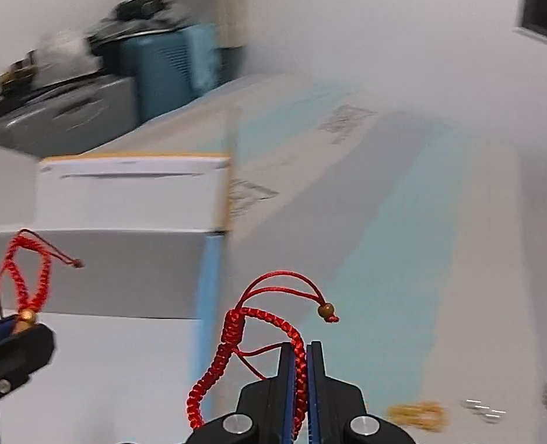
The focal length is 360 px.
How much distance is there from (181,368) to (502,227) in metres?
0.646

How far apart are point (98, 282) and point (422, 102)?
1.117 metres

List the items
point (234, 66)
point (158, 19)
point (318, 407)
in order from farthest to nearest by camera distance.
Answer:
point (234, 66)
point (158, 19)
point (318, 407)

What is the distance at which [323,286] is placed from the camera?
1.470 ft

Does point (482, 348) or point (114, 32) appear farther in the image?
point (114, 32)

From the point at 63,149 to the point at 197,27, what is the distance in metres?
0.638

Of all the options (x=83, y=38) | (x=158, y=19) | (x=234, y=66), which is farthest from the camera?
(x=234, y=66)

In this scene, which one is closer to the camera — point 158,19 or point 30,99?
point 30,99

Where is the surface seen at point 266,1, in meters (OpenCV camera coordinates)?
(-0.042, -0.839, 1.176)

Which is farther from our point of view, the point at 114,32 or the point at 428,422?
the point at 114,32

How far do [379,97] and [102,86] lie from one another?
2.922 feet

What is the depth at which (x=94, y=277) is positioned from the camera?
1.121 ft

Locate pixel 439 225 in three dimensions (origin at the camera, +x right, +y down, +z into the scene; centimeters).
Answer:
(30.2, 0.0, 60.5)

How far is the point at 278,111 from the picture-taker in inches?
41.00

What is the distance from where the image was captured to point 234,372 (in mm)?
331

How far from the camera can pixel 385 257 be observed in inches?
20.09

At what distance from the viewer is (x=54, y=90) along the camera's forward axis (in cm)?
80.9

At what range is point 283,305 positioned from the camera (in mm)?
415

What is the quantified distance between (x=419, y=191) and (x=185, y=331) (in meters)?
0.563

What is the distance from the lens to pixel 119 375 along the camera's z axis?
31.4cm

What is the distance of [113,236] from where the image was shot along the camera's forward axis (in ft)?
1.036

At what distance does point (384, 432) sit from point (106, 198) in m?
0.554

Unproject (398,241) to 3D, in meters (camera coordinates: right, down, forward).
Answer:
(0.199, 0.029, 0.550)
